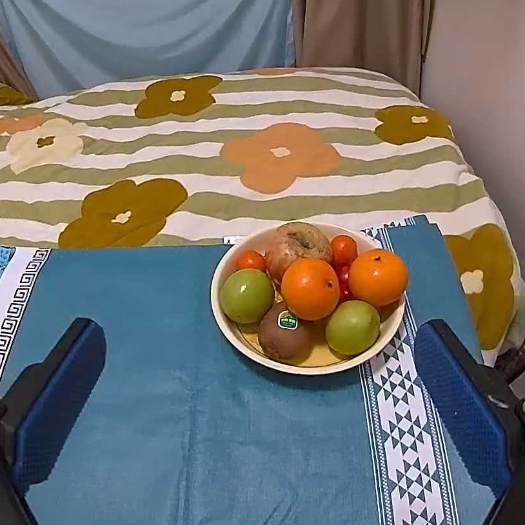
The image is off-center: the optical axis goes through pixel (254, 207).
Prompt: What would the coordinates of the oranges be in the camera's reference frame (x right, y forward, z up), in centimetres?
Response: (4.8, 34.3, -6.4)

